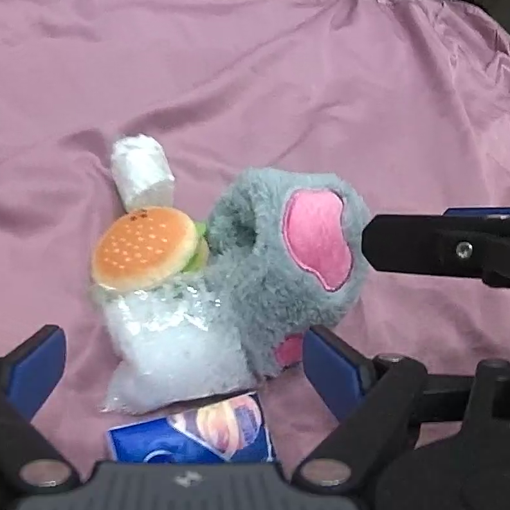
> If your gaze crosses the photo side to side and lands on the grey plush paw earlier than the burger toy, which edge is it heading toward, left or right?
left
> With y measured upward from the image's bottom edge, is the y of the blue packet at (191, 440) greater than the y of the white wrapped roll?
no
> If I put my fingers on the right side of the blue packet at (191, 440), from the camera's view, are they between the blue packet at (191, 440) and the grey plush paw?
yes
> Which of the grey plush paw or the blue packet at (191, 440) has the larger y coordinate if y increases downward in the image?
the blue packet
> Stitching this image onto the right end of a panorama, would the burger toy sit nearer the stitch line than the far edge?
yes
